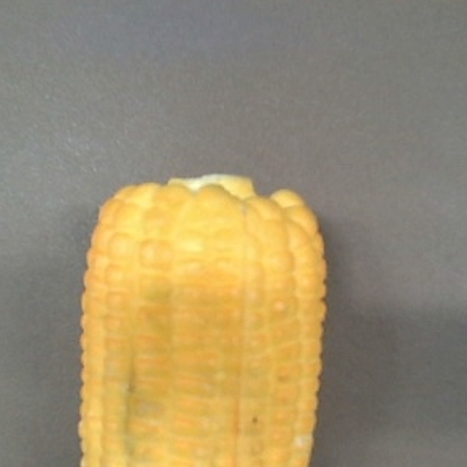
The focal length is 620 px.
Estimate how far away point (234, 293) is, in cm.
11.6
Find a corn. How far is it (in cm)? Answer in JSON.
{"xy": [202, 304], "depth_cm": 11.6}
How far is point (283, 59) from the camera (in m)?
0.152
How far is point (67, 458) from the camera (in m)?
0.163
